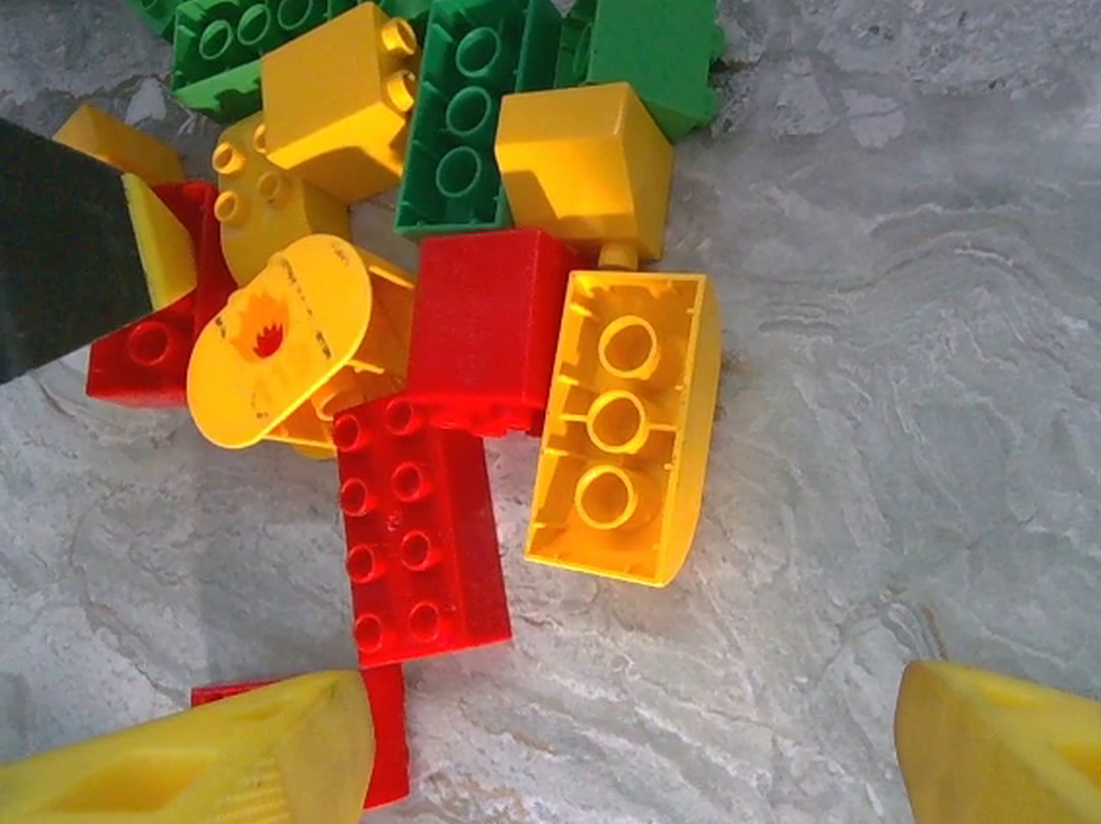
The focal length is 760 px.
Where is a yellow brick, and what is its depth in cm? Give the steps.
Position in the image: (340, 84)
Endpoints: (340, 16), (340, 197)
Size in pixels = 197 - 16 = 181 px
Physical size ≈ 4.7 cm
Distance from the camera = focal length * physical size / size in pixels = 760 * 4.7 / 181 = 19.7 cm
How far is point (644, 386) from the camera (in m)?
0.163
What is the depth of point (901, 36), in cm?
17.2
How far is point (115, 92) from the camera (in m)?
0.282
